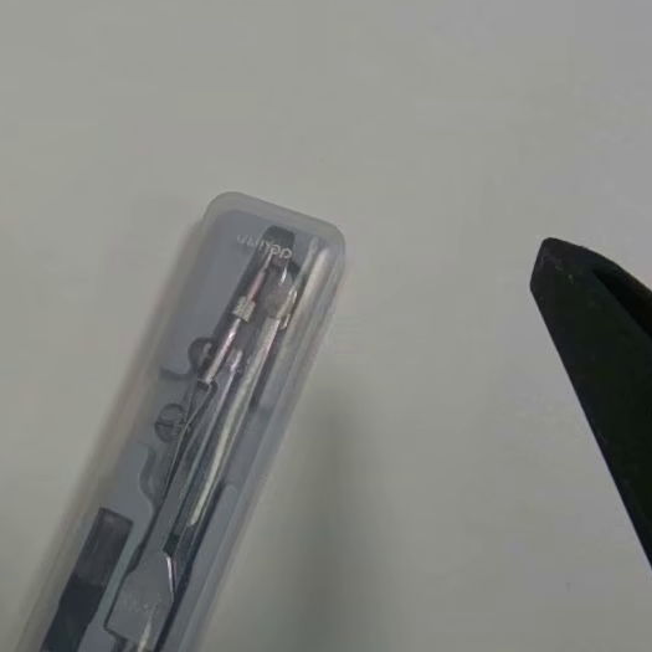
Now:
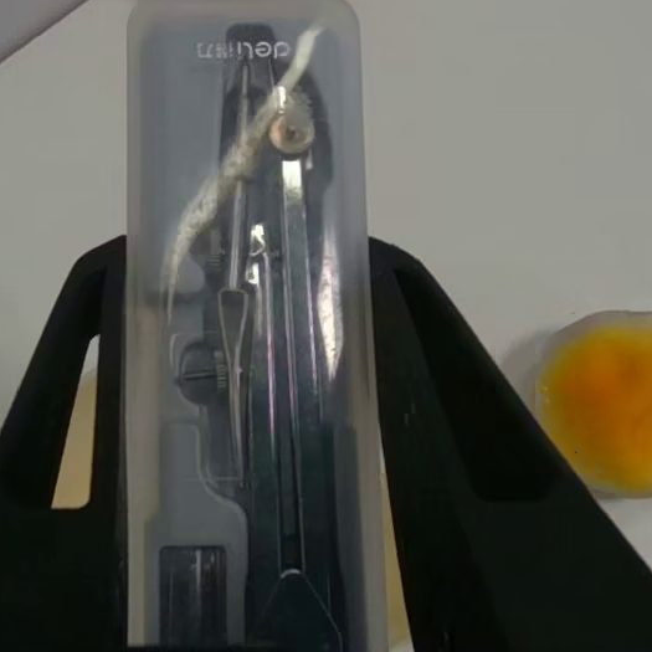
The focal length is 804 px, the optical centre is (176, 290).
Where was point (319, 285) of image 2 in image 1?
moved
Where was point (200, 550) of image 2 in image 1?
moved
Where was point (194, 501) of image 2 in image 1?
moved
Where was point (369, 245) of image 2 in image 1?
moved
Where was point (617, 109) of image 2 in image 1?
[312, 512]
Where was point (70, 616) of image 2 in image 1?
on the gripper
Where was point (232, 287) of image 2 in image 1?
moved
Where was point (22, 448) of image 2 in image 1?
on the gripper
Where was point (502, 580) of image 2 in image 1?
on the gripper
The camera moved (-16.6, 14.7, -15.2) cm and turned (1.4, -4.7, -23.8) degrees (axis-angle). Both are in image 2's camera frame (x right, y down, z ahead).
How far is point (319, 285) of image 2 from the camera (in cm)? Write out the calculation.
Same point in image 1: it moved, so can't triangulate
Estimated depth ≈ 11.5 cm
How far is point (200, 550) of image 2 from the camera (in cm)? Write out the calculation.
Same point in image 1: it moved, so can't triangulate
Estimated depth ≈ 10.7 cm
